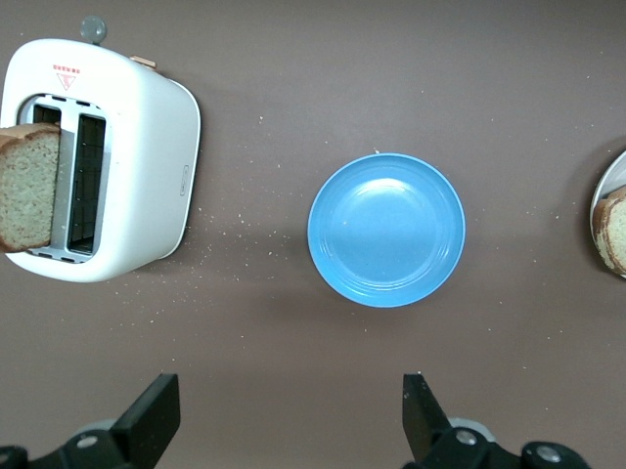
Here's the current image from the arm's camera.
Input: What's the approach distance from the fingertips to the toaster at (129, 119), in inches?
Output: 7.3
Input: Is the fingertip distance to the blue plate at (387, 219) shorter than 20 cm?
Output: No.
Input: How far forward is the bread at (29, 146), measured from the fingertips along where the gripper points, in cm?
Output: 15.5
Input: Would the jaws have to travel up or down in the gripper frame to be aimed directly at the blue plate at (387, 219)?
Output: up
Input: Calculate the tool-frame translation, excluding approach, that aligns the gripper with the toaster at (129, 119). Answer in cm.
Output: 15.6 left, 15.3 up
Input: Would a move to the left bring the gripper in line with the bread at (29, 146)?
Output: Yes.
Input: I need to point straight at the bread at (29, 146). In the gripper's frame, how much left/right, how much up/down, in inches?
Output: 8.8 left, 4.9 up
